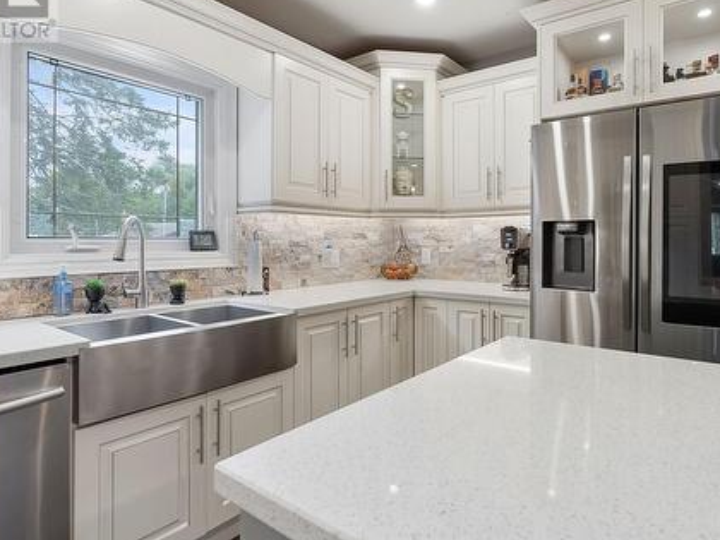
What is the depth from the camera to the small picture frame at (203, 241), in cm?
257.2
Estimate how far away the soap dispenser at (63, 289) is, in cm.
188.1
